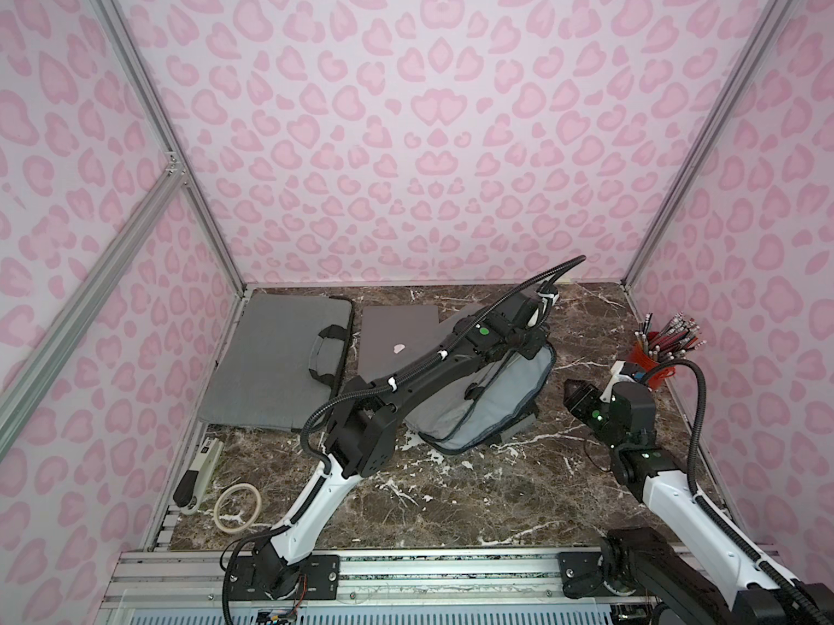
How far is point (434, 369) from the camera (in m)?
0.610
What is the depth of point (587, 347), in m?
1.089
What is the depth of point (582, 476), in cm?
87.1
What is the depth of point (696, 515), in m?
0.514
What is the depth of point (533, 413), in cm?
94.6
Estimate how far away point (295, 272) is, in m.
1.247
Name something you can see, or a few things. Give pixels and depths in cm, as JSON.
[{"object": "pens bundle in cup", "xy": [667, 343], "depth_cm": 92.2}]
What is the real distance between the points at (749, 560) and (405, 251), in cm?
95.7
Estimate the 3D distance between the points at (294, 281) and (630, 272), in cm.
102.6
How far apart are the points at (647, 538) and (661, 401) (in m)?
0.425
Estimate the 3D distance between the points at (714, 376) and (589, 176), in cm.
55.4
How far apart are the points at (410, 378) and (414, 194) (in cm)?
61.9
